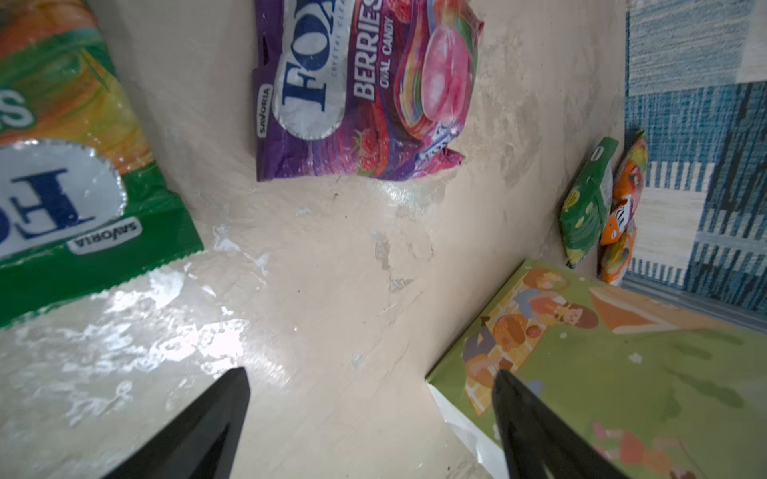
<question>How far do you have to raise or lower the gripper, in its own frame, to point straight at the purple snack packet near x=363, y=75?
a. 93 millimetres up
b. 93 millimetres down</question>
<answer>a</answer>
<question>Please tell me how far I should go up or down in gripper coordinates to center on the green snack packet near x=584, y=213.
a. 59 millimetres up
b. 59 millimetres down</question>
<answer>b</answer>
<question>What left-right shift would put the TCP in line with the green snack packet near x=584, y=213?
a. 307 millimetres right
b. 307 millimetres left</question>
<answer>a</answer>
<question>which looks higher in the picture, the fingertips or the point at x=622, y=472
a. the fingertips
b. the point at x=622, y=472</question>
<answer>a</answer>
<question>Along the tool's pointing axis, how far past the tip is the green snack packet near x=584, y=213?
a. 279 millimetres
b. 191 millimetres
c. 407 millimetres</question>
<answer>a</answer>
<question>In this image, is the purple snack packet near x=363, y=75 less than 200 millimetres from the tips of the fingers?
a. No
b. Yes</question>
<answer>b</answer>
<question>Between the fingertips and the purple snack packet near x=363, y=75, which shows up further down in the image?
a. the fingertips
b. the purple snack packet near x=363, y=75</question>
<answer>a</answer>
